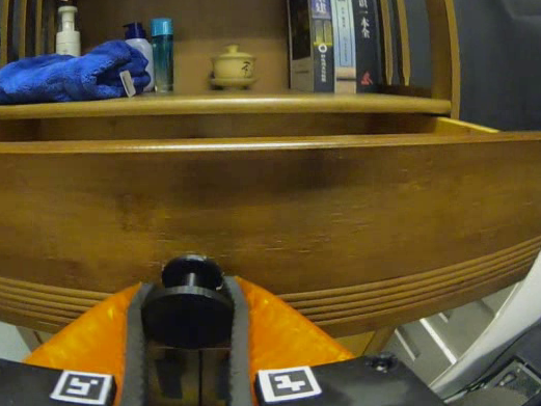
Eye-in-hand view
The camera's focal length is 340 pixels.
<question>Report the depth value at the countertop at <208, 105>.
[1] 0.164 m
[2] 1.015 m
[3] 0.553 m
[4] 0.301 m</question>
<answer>4</answer>
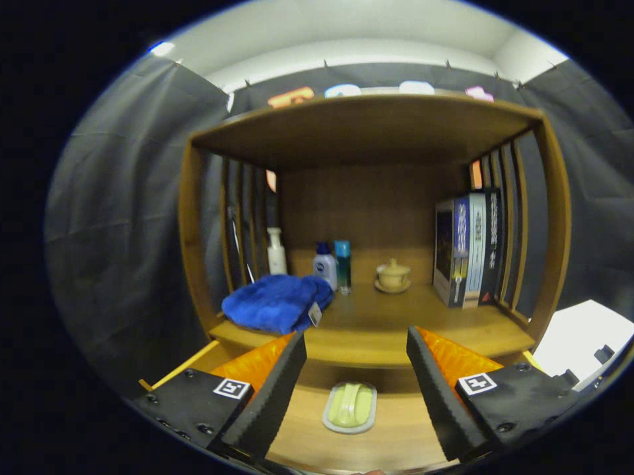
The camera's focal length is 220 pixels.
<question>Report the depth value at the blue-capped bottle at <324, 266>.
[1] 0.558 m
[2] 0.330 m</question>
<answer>1</answer>
